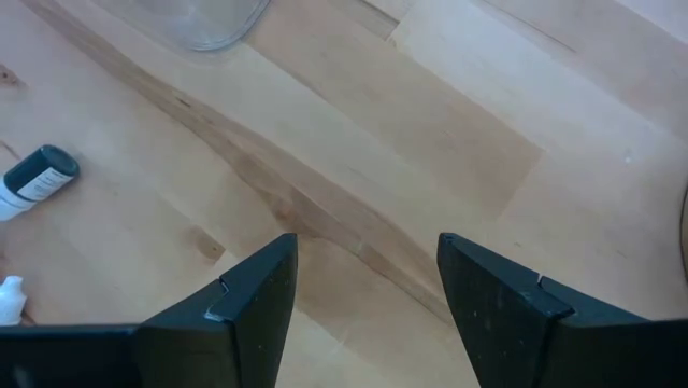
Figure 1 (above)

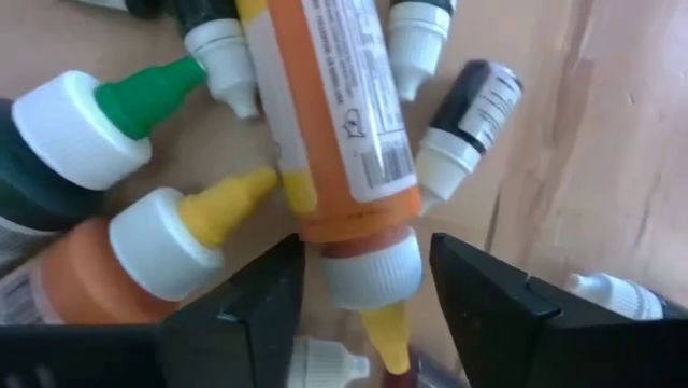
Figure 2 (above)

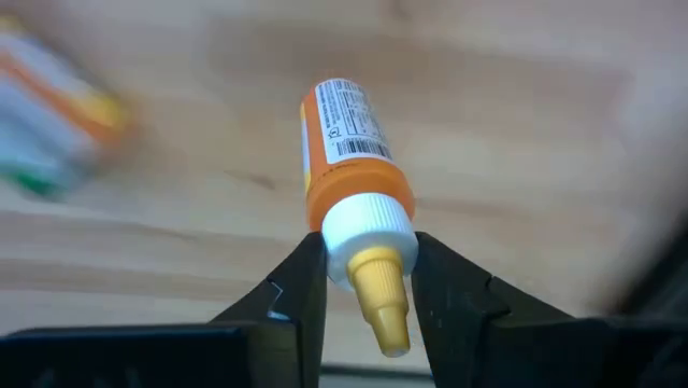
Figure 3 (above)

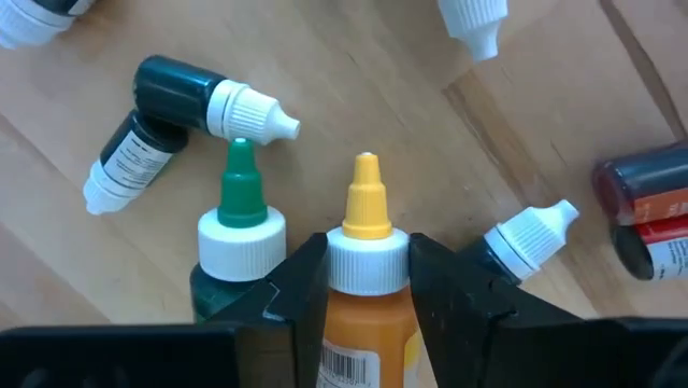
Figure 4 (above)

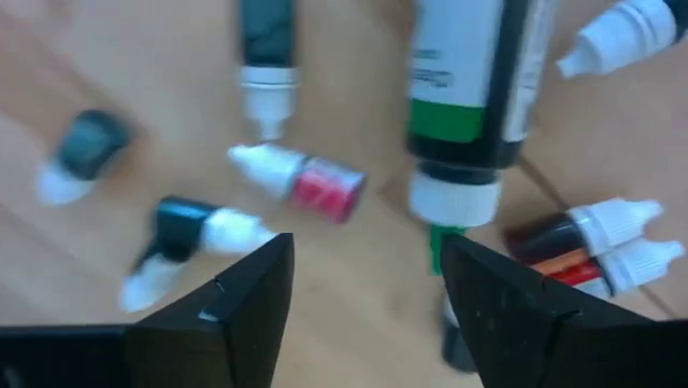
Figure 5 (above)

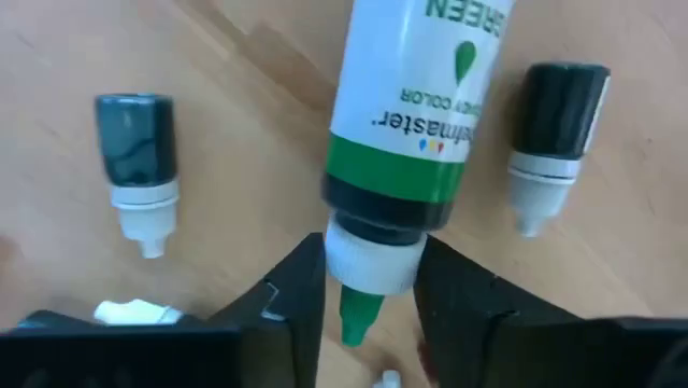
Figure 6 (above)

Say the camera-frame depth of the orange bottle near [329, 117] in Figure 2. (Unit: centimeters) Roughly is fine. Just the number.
8
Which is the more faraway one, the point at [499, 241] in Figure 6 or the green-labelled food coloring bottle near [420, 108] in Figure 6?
point at [499, 241] in Figure 6
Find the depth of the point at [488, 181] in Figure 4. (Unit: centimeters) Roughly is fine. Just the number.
11
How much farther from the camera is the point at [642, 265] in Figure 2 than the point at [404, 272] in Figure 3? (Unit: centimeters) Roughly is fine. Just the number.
3
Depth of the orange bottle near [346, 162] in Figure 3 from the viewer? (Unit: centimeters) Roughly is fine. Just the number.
11
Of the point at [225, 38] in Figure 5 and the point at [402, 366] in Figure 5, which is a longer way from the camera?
point at [402, 366] in Figure 5
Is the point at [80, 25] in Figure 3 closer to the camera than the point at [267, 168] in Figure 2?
nope
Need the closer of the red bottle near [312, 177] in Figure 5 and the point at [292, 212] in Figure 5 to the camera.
red bottle near [312, 177] in Figure 5
